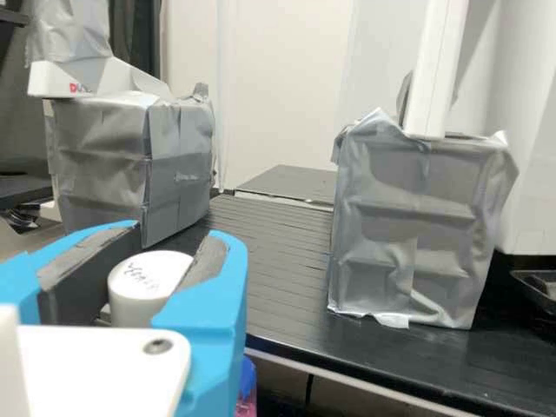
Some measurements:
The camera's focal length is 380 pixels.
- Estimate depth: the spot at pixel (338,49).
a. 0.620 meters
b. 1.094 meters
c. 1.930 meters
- b.
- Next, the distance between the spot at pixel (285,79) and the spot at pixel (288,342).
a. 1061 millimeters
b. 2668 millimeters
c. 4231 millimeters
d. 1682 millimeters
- a.
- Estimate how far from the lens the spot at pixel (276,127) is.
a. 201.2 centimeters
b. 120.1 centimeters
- b.
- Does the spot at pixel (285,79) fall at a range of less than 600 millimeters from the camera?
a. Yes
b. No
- b.
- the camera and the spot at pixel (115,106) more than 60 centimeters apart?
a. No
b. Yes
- a.
